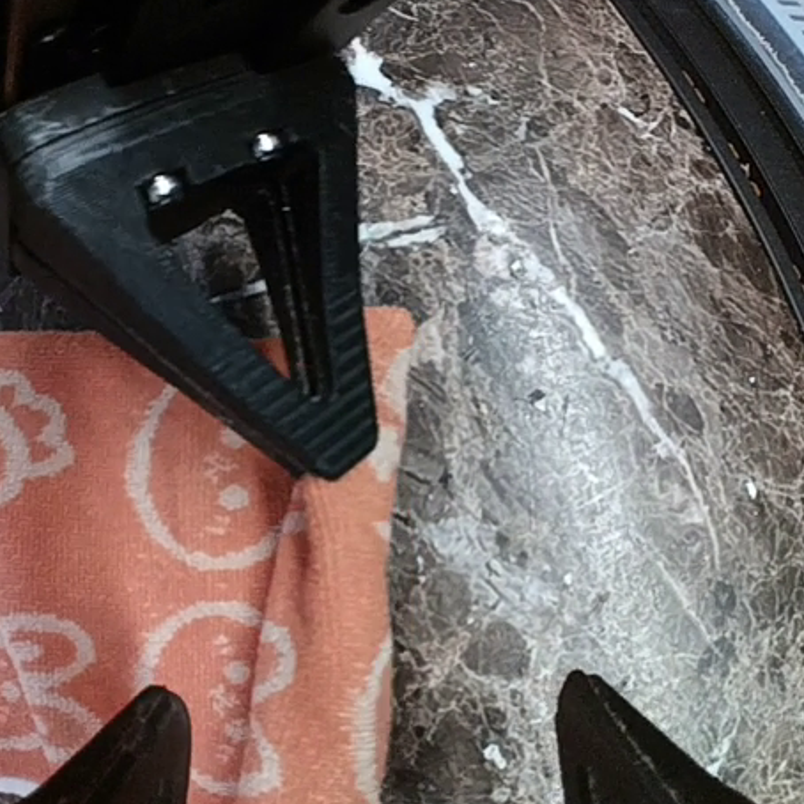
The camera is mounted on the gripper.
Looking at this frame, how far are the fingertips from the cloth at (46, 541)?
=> Close to 0.09 meters.
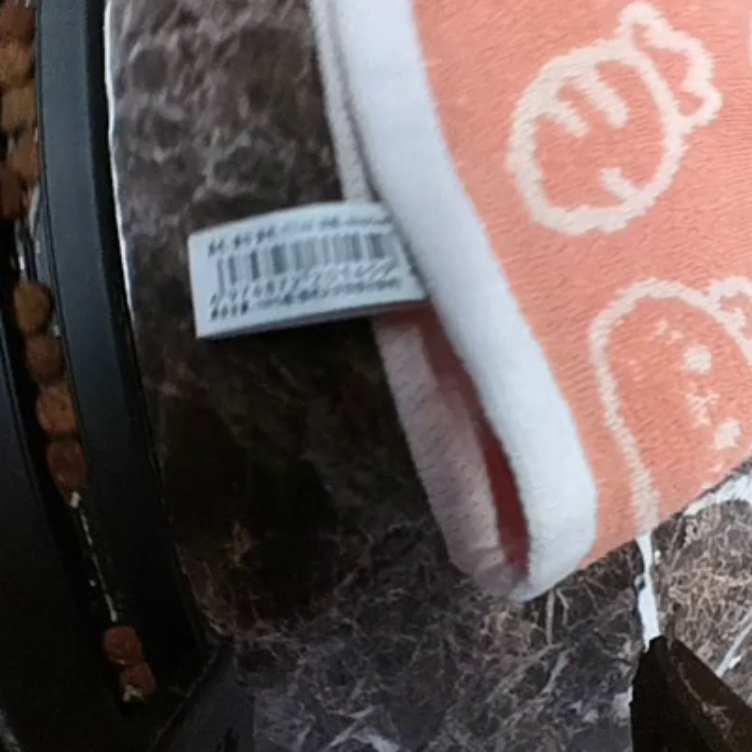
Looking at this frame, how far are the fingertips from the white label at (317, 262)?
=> Close to 0.07 meters.
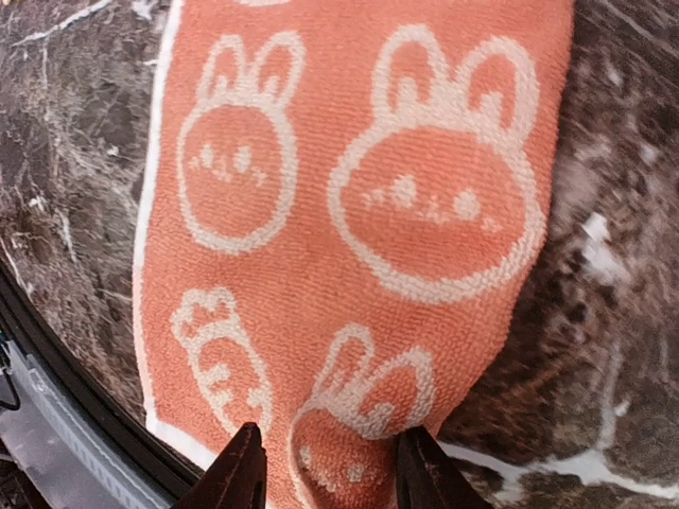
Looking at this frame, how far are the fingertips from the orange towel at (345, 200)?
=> Close to 0.07 meters.
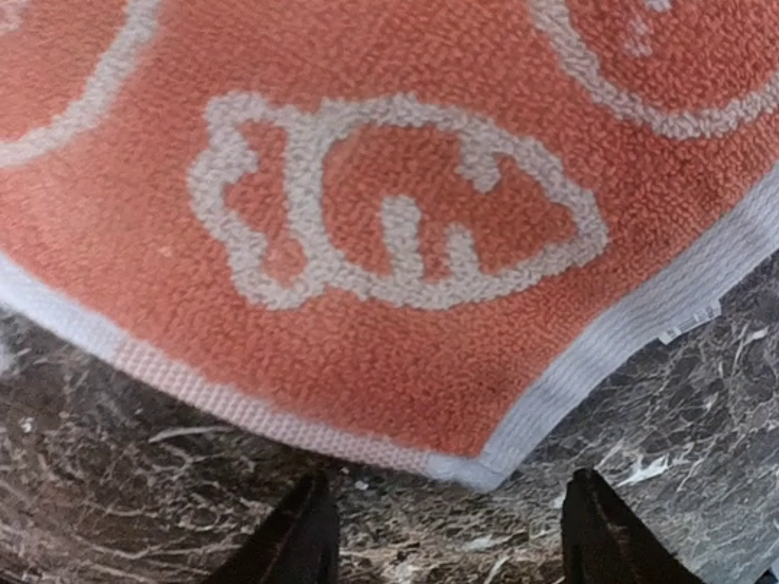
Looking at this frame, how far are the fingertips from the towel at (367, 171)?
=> Close to 0.07 meters.
